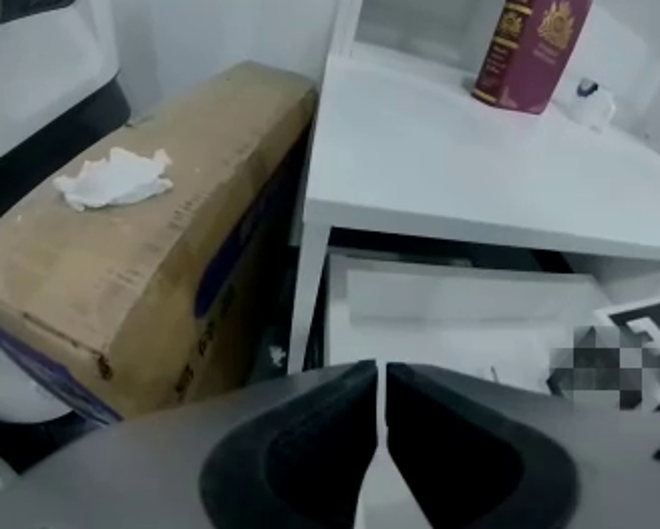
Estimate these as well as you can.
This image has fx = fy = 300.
<question>Find which of the spot at pixel (618, 135) and the spot at pixel (121, 143) lies farther from the camera.
A: the spot at pixel (618, 135)
B: the spot at pixel (121, 143)</question>
<answer>A: the spot at pixel (618, 135)</answer>
<question>how far the spot at pixel (522, 383) from the spot at pixel (230, 111)
A: 844 millimetres
B: 294 millimetres
C: 498 millimetres
D: 173 millimetres</question>
<answer>C: 498 millimetres</answer>
<question>How far back from the lens is the spot at pixel (522, 383)?
A: 294 millimetres
B: 158 millimetres</question>
<answer>A: 294 millimetres</answer>
